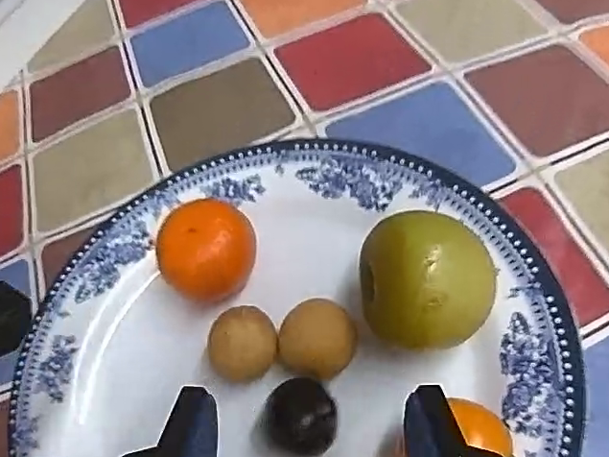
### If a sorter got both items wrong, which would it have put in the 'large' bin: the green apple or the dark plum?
The dark plum

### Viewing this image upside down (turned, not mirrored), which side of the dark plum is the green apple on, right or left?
Left

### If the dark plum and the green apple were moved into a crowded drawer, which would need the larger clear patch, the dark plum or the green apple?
The green apple

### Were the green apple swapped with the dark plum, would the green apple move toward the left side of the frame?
Yes

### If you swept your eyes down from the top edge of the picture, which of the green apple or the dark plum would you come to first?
The green apple

